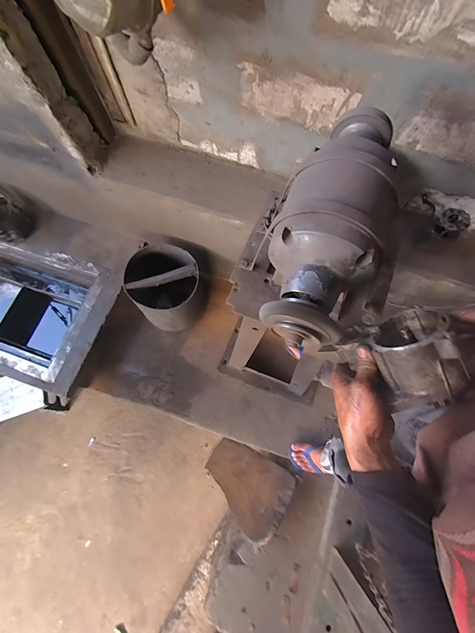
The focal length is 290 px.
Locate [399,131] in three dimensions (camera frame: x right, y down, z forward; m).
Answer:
(0.410, -0.466, 0.733)

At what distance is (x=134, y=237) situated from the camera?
4.560 ft

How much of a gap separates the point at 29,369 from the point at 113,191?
83.5cm

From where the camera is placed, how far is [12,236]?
1.37m

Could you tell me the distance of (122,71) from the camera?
2.698 feet

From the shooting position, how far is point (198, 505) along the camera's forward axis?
201.6 cm

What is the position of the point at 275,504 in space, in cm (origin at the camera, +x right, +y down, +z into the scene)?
(14.5, 72.4, 111.8)

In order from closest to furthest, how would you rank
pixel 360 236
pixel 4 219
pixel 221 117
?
pixel 360 236 < pixel 221 117 < pixel 4 219

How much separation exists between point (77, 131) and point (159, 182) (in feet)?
0.90

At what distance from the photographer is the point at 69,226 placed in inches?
57.30

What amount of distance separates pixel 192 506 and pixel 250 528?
1.04 metres

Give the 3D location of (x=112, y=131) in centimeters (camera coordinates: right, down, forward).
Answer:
(-43.9, -64.7, 101.8)

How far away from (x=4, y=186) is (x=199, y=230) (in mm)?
1053

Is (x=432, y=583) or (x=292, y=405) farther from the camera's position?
(x=292, y=405)

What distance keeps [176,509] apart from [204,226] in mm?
1948

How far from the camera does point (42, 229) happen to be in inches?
55.89

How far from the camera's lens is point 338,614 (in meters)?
0.86

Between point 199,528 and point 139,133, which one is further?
point 199,528

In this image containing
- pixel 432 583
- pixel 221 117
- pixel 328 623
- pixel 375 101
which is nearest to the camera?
pixel 432 583

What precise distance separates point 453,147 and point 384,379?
71.1cm

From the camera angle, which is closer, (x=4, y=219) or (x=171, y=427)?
(x=4, y=219)

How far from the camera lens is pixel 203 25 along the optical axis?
2.148 ft

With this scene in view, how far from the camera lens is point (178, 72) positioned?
778 millimetres
